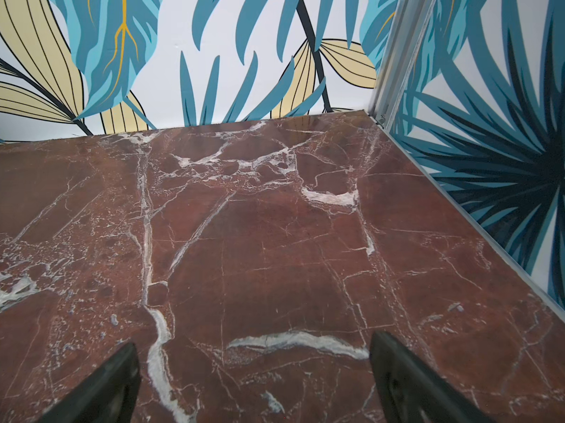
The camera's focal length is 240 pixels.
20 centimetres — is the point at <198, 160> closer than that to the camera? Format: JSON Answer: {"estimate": false}
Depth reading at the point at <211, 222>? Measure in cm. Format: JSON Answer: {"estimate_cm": 25.1}
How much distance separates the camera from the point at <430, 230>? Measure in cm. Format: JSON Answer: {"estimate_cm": 26.2}
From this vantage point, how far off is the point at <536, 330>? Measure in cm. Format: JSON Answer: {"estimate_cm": 20.3}
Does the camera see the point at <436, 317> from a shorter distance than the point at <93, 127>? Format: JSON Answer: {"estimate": true}
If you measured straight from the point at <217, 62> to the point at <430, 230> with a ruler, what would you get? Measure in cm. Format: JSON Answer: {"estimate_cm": 36.4}
